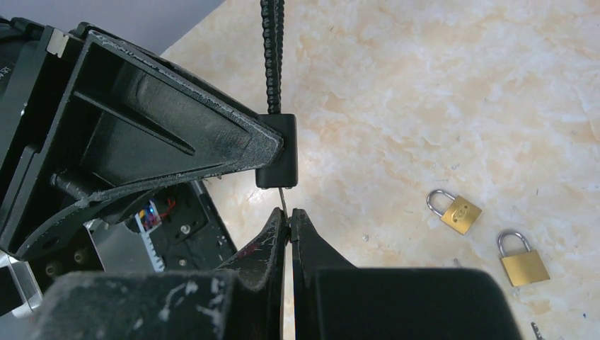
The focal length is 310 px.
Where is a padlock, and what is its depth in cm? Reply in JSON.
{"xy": [526, 270], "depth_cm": 32.8}
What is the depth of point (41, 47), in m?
0.113
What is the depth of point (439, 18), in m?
0.444
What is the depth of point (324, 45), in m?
0.492
